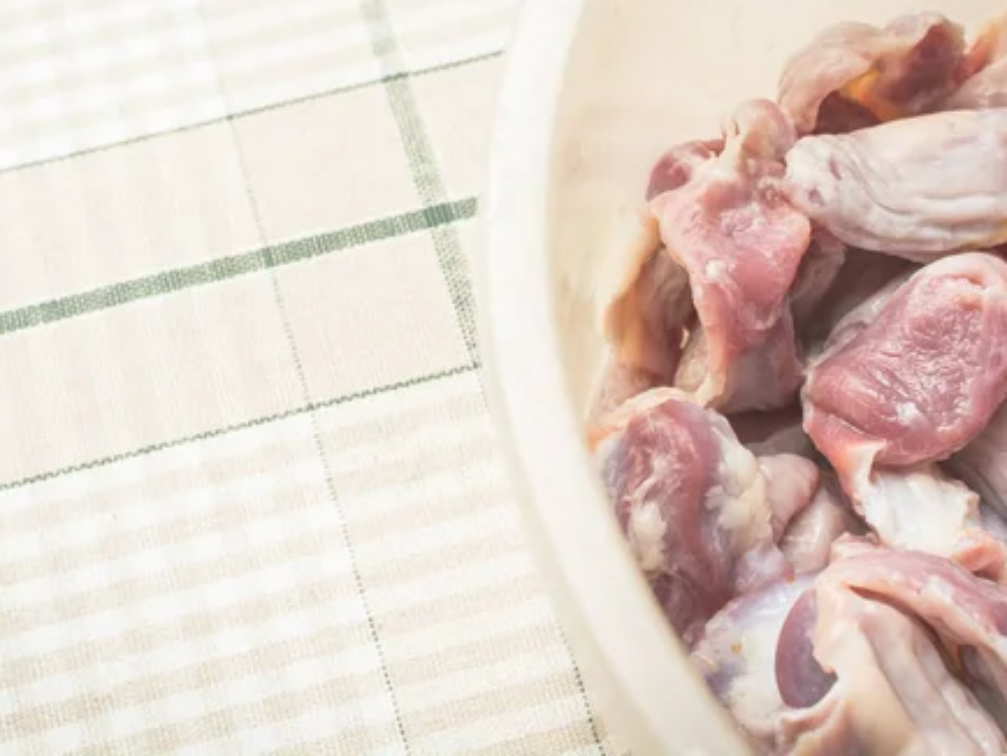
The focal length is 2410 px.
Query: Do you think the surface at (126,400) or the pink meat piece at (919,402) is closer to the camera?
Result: Looks like the pink meat piece at (919,402).
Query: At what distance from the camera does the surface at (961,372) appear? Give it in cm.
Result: I'd estimate 40.1 centimetres.
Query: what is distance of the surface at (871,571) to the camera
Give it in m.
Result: Approximately 0.376 metres.
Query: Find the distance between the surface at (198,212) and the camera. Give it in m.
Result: Around 0.508 metres.
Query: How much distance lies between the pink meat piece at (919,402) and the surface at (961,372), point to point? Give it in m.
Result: Roughly 0.009 metres.
